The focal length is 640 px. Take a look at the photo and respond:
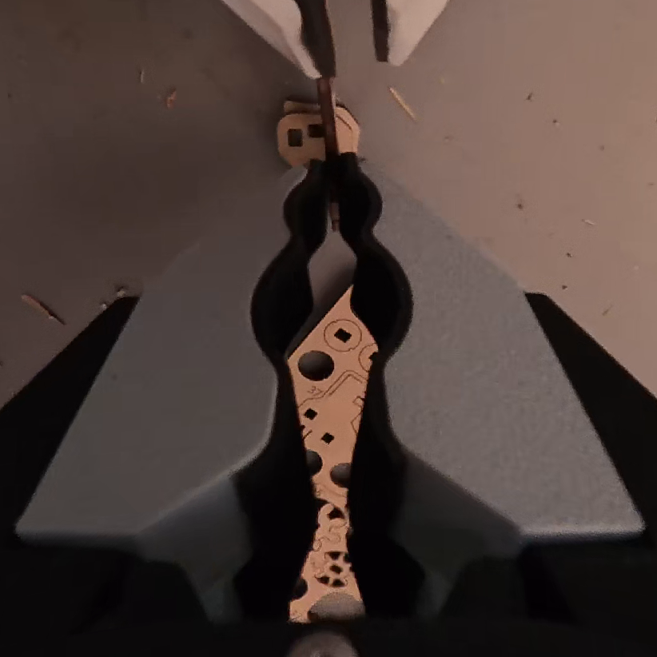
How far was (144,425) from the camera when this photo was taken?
79 mm

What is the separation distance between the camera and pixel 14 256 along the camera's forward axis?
6.92 inches

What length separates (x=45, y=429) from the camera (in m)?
0.08

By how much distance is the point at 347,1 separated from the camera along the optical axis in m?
0.14

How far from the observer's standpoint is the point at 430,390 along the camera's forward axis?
82 mm

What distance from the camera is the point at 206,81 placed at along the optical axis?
0.15 m

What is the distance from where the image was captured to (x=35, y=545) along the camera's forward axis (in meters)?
0.07
